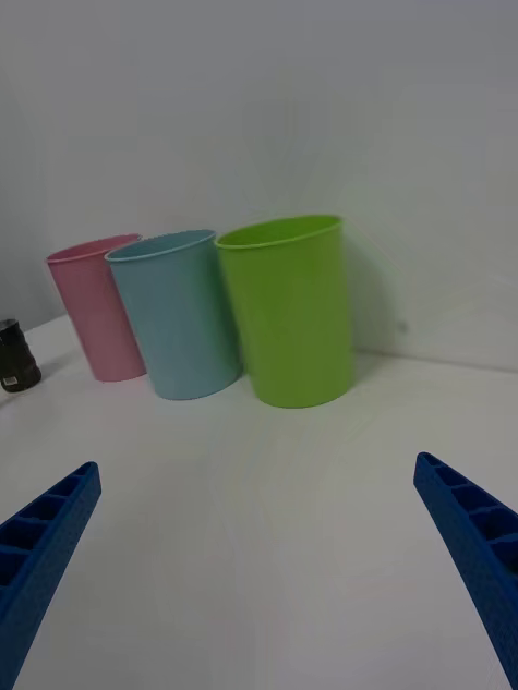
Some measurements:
Input: Okay, the spot at pixel (184, 289) versus the spot at pixel (219, 511): which one's closer to the camera?
Output: the spot at pixel (219, 511)
Input: How far is the spot at pixel (229, 16) from me, looking through this camera?
Output: 514 millimeters
Input: farther from camera: the spot at pixel (345, 496) than the spot at pixel (418, 343)? Answer yes or no.
Output: no
Input: is the spot at pixel (129, 65) nearer to camera compared to the spot at pixel (15, 541)
Answer yes or no.
Output: no
Input: how far between the spot at pixel (184, 289) and the spot at pixel (418, 343)
Output: 324 millimeters
Input: Work out how far the spot at pixel (229, 16) is from the spot at pixel (15, 541).
Output: 601 millimeters
